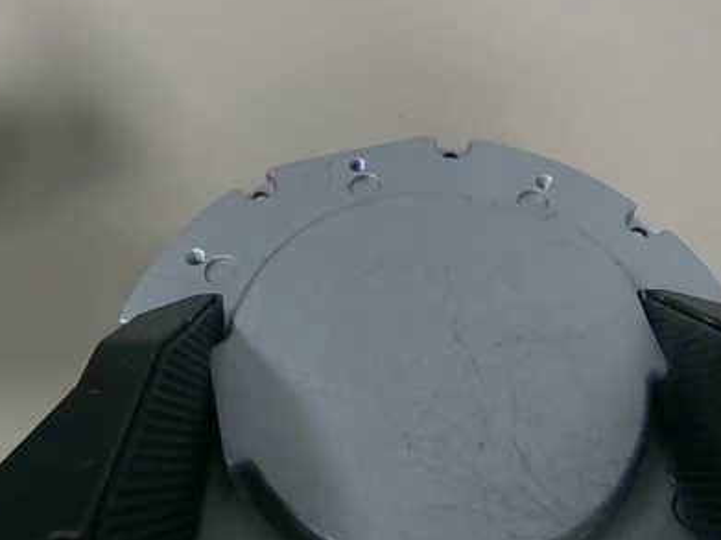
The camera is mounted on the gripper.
From where the picture was taken, the grey domed lid @ 439,386 is about 8.9 centimetres away.
distance from the grey domed lid @ 439,386 to pixel 107,187 is roughly 10.9 centimetres
Relative to the camera, pixel 659,323 sits at a depth of 9.4 centimetres.
